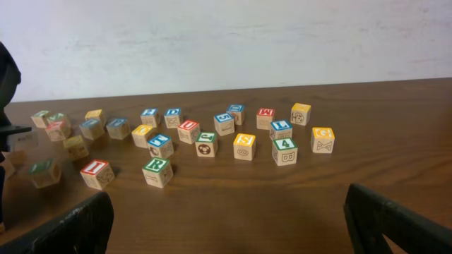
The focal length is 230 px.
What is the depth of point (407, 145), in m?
0.364
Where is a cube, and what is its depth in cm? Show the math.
Position in the image: (322, 137)
Opposite edges: (322, 152), (323, 127)
Span in the image = √((323 − 322)² + (152 − 127)²) = 25 px
Real span ≈ 4.0 cm
Distance from the camera = focal length × real span ÷ span in the image = 230 × 4.0 ÷ 25 = 36.8 cm
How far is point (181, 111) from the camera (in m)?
0.532
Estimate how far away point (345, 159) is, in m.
0.351
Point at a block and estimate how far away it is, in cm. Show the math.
Position in the image: (97, 175)
Opposite edges: (88, 163), (107, 184)
Span in the image = √((107 − 88)² + (184 − 163)²) = 28 px
Real span ≈ 4.1 cm
Distance from the camera = focal length × real span ÷ span in the image = 230 × 4.1 ÷ 28 = 33.7 cm
